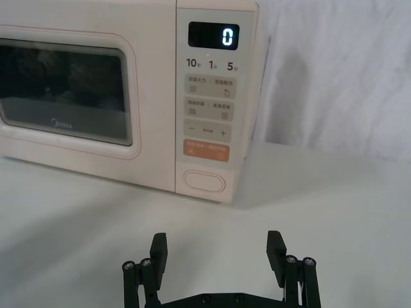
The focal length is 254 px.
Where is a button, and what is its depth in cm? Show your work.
Position in the image: (204, 181)
Edges: (183, 177), (224, 185)
Span in the image = √((224 - 183)² + (185 - 177)²) = 42 px
True span ≈ 5.7 cm
Distance = focal length × true span / span in the image = 254 × 5.7 / 42 = 34.5 cm
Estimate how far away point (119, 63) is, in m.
0.297
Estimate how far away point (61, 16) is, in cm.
28.5
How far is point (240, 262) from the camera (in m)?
0.276
